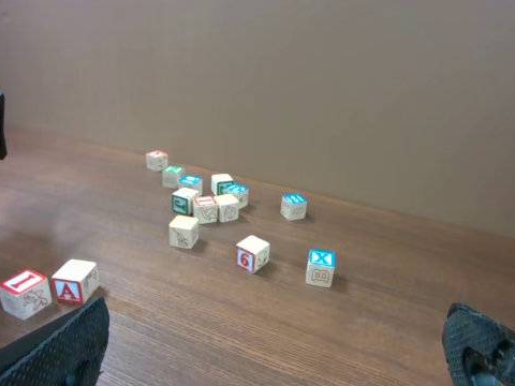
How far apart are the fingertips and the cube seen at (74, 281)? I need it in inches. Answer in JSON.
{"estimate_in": 12.2}
